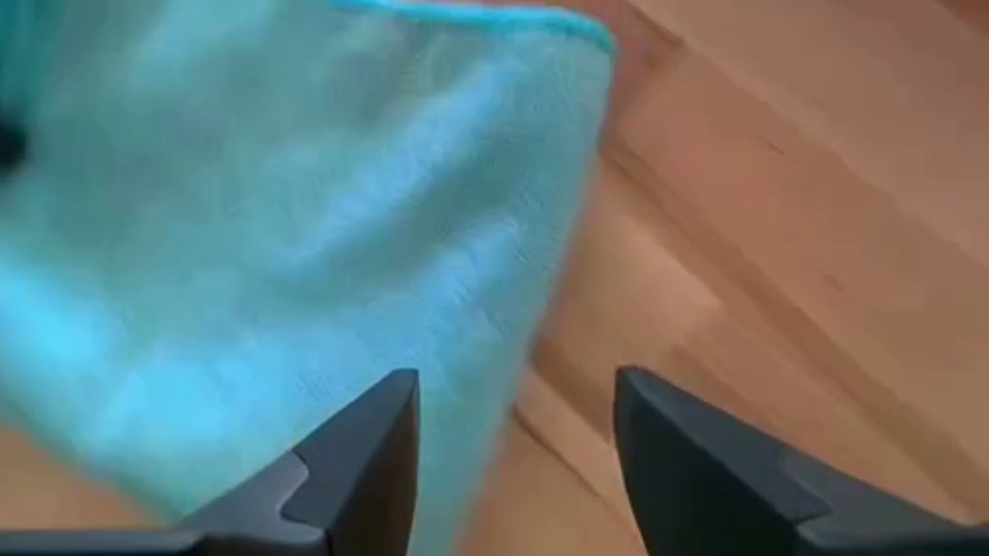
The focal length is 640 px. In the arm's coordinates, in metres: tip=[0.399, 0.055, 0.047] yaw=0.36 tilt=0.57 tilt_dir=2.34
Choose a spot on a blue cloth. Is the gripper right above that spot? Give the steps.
Blue cloth: pixel (273, 230)
Where the gripper would land: (555, 393)
Gap right in the image ≈ -0.077 m
Gap up in the image ≈ 0.044 m
Image right, in the arm's axes = (cos(yaw), sin(yaw)) = (cos(0.36), sin(0.36)) = (0.936, 0.352)
Image up, in the arm's axes = (-sin(yaw), cos(yaw)) = (-0.352, 0.936)
Move = gap right × image right + gap up × image up = -0.077 × (0.936, 0.352) + 0.044 × (-0.352, 0.936) = (-0.088, 0.014) m
Target = tip + move = (0.399, 0.055) + (-0.088, 0.014) = (0.311, 0.069) m
Length of the move = √((-0.088)² + 0.014²) = 0.089 m
Lined up (within 0.02 m)? 0.089 ≥ 0.02, so no
